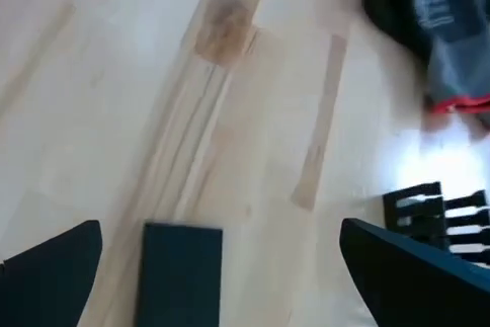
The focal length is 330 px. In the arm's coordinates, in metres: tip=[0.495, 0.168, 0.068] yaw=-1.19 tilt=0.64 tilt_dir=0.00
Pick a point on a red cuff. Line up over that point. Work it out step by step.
Red cuff: pixel (477, 103)
Where the gripper would land: (176, 247)
Offset right in the picture ≈ 0.278 m
Offset up in the picture ≈ 0.132 m
Picture right, in the arm's axes = (cos(yaw), sin(yaw)) = (cos(-1.19), sin(-1.19)) = (0.372, -0.928)
Picture up, in the arm's axes = (-sin(yaw), cos(yaw)) = (0.928, 0.372)
Move = offset right × picture right + offset up × picture up = 0.278 × (0.372, -0.928) + 0.132 × (0.928, 0.372) = (0.226, -0.209) m
Target = tip + move = (0.495, 0.168) + (0.226, -0.209) = (0.721, -0.041) m
Distance to move = √(0.226² + (-0.209)²) = 0.308 m
Lined up before moving (within 0.02 m)? 0.308 ≥ 0.02, so no
